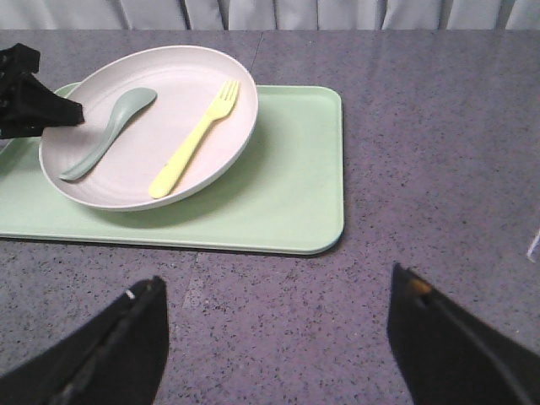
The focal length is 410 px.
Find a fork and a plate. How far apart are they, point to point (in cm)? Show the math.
Fork: pixel (220, 109), depth ≈ 48.3 cm
Plate: pixel (186, 75), depth ≈ 51.5 cm
Offset across the image ≈ 6.6 cm
Depth offset = 51.5 − 48.3 = 3.2 cm
Distance = √(offset across the image² + depth offset²) = √(6.6² + 3.2²) = 7.3 cm
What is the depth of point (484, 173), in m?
0.42
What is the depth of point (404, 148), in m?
0.46
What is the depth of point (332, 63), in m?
0.61
